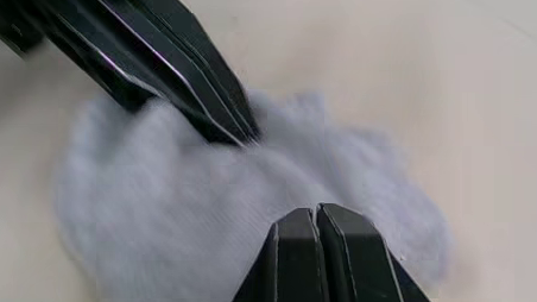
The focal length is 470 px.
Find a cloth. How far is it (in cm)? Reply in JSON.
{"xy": [165, 214], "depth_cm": 11.2}
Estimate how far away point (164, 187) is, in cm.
11.7
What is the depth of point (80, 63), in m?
0.128
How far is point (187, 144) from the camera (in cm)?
12.7
